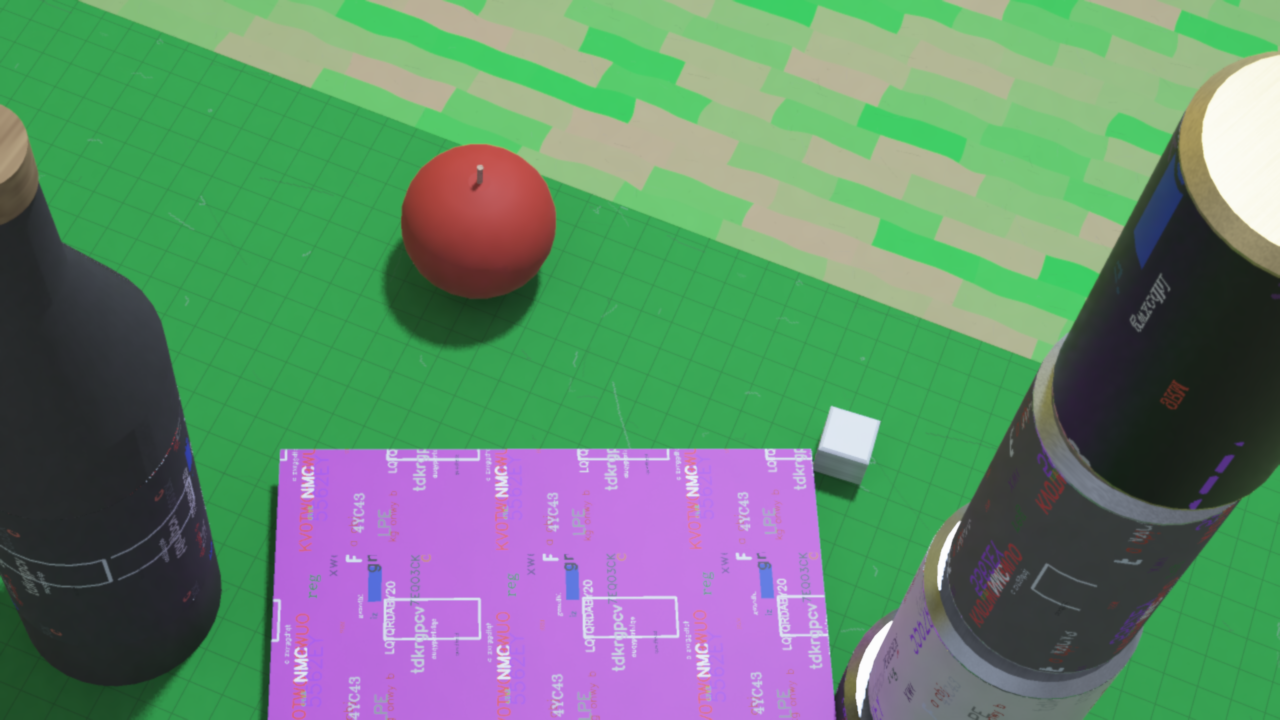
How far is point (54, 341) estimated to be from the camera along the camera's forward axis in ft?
1.985

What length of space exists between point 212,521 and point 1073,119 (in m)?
1.261

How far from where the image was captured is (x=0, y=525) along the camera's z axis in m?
0.673

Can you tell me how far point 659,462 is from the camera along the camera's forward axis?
32.88 inches

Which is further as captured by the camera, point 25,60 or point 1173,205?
point 25,60

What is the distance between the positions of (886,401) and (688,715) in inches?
6.78

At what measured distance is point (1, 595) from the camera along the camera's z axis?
2.641 ft

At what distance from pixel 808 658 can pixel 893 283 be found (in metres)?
1.043

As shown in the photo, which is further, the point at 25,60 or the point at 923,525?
the point at 25,60

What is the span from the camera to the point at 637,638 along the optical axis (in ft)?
2.617

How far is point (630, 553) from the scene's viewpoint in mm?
815

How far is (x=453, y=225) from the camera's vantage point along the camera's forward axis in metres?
0.840

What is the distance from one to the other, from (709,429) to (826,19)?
45.21 inches

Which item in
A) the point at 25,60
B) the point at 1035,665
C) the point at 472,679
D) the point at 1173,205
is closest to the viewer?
the point at 1173,205

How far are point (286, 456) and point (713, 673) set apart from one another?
7.40 inches

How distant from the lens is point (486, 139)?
185.3cm

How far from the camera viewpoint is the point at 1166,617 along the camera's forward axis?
841 mm

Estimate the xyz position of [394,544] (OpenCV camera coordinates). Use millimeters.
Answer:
(-95, 71, 808)

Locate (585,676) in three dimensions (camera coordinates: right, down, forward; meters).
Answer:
(-0.021, 0.119, 0.789)

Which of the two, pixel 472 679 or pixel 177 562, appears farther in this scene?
pixel 472 679

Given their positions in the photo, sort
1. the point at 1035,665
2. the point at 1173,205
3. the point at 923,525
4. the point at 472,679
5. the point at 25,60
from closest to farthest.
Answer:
the point at 1173,205
the point at 1035,665
the point at 472,679
the point at 923,525
the point at 25,60

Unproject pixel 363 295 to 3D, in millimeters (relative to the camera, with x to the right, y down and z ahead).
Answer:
(-117, -27, 883)

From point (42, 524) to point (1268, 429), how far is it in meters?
0.376
